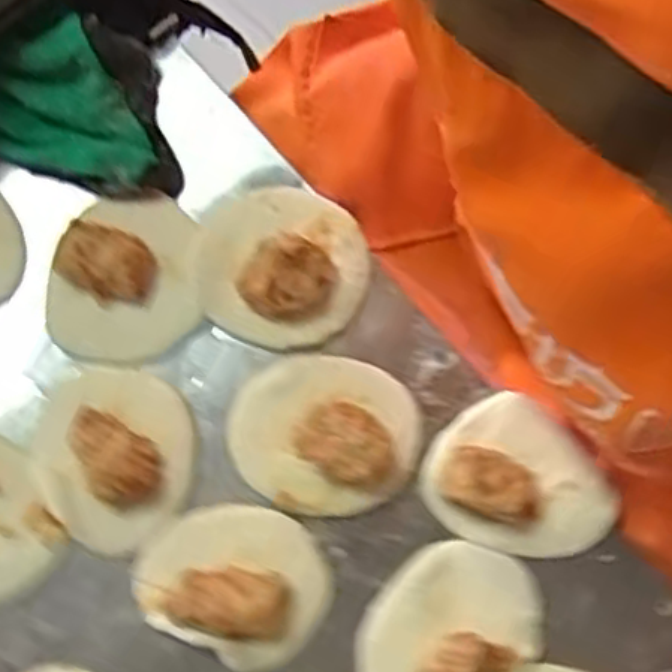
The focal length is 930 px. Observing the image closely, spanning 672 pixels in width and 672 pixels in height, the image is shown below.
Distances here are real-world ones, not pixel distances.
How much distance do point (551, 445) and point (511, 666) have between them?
0.12 meters

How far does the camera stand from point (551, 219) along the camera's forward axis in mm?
348

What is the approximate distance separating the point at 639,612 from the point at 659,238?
23.7cm

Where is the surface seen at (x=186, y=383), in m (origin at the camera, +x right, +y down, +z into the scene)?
(-0.080, 0.026, 0.501)

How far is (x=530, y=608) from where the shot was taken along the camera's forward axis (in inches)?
18.08

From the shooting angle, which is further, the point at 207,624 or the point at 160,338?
the point at 160,338

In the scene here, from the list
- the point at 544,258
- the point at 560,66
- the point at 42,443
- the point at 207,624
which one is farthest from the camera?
the point at 42,443

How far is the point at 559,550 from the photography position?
473 millimetres

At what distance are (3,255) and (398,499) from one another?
0.26 metres

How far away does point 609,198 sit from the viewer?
1.047 feet

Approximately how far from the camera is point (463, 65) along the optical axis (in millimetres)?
341

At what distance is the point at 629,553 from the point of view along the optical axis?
18.86 inches

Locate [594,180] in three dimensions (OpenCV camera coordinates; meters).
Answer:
(0.086, -0.051, 0.320)

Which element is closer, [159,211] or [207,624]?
[207,624]

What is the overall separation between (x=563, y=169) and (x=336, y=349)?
7.82 inches

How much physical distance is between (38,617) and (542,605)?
25.9 centimetres

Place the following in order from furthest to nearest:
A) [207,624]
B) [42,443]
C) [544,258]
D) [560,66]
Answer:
[42,443] → [207,624] → [544,258] → [560,66]

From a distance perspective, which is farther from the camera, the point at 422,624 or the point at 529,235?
the point at 422,624

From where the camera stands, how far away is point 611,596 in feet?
1.54

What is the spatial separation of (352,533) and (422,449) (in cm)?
5.7

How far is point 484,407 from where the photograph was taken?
48.9cm

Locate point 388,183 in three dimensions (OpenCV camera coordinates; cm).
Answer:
(3.0, -8.8, 55.8)

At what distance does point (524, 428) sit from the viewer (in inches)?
19.06
